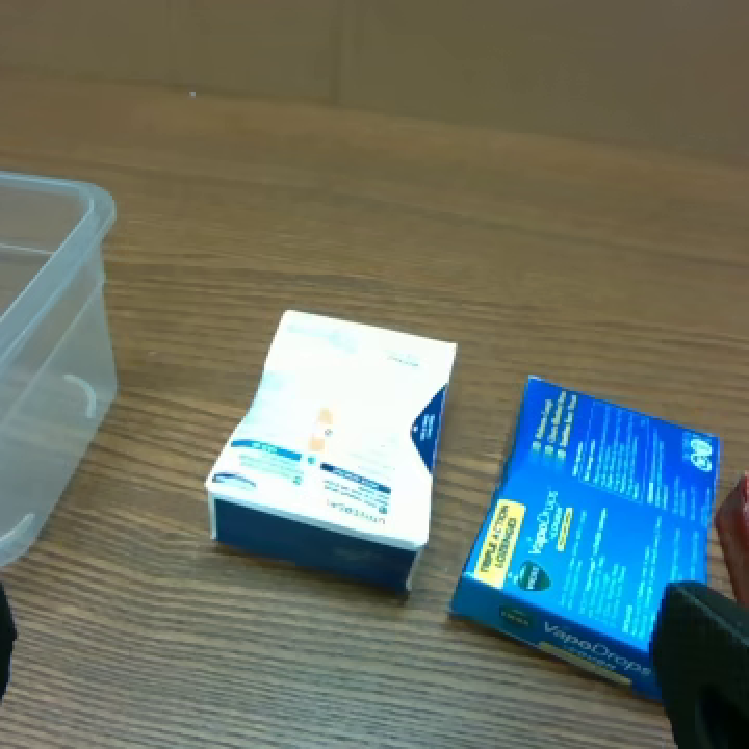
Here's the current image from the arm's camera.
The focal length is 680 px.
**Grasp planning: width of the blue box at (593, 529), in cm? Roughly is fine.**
about 7 cm

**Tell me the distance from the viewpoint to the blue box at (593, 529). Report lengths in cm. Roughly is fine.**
about 24 cm

